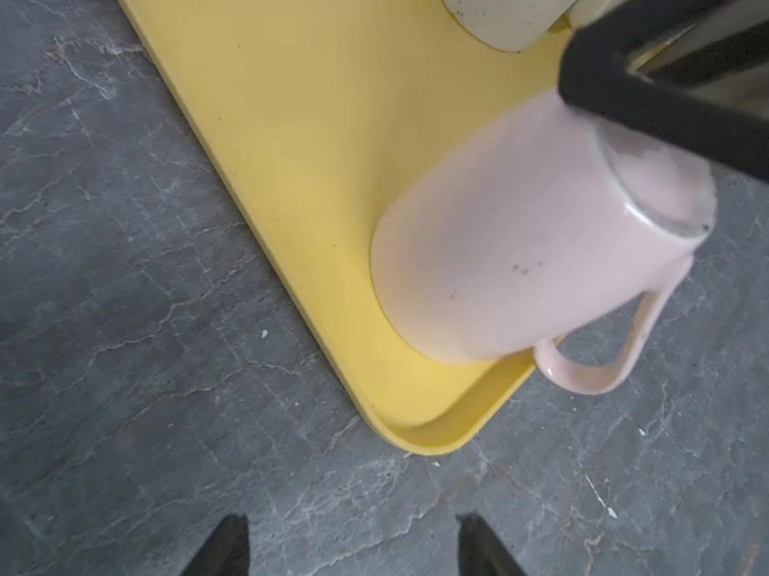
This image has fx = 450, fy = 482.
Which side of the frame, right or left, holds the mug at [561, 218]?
right
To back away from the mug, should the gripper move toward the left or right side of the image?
left
